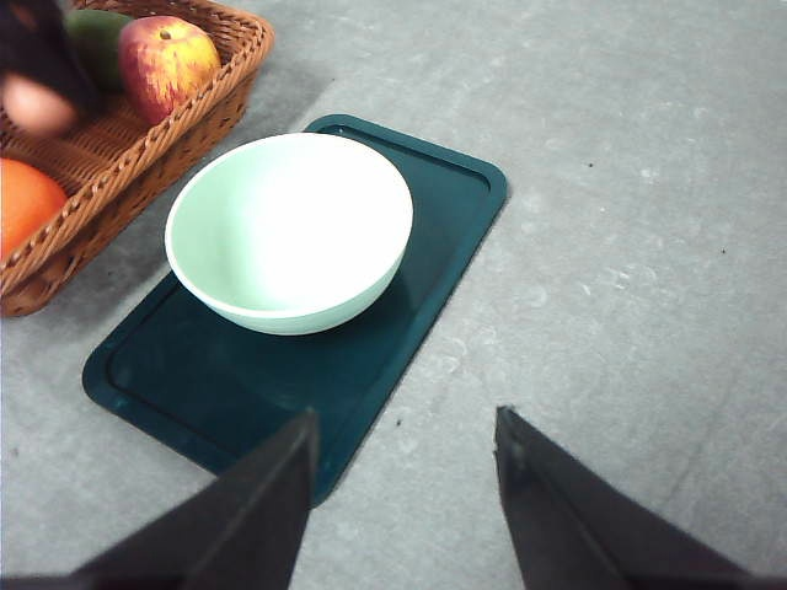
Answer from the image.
Can you tell me whether the basket at pixel (140, 160) or the avocado at pixel (94, 30) is closer to the camera?
1) the avocado
2) the basket
Answer: 2
Can you tell me whether the tray at pixel (205, 384) or the apple at pixel (167, 58) is closer to the camera?
1) the apple
2) the tray
Answer: 2
I need the width of the bowl at pixel (288, 232).
1) 23.8 centimetres
2) 13.2 centimetres
3) 4.0 centimetres
4) 7.3 centimetres
Answer: 2
Please report the distance between the lens and the bowl at pixel (288, 232).
1) 35.8 centimetres
2) 16.0 centimetres
3) 23.9 centimetres
4) 53.5 centimetres
Answer: 1
